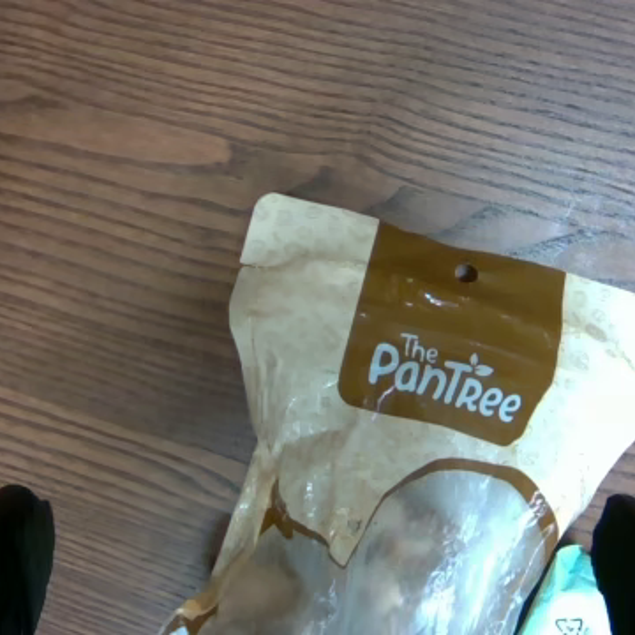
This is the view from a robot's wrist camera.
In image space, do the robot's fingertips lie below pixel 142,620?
no

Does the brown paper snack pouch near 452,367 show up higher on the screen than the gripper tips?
yes

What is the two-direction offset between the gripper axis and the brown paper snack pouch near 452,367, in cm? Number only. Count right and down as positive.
[+4.4, +2.3]

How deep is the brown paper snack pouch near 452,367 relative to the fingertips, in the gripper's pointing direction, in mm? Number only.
88

